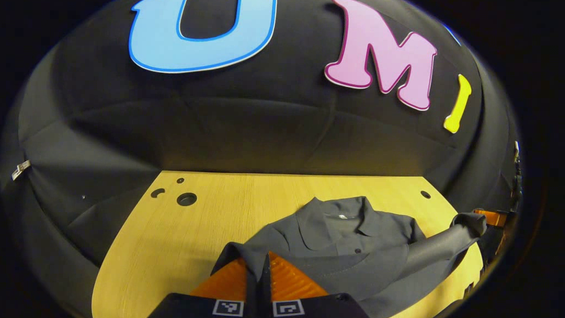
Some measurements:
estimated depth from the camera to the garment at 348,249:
29 cm.
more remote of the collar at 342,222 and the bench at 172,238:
The collar.
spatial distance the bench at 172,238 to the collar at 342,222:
37 cm.
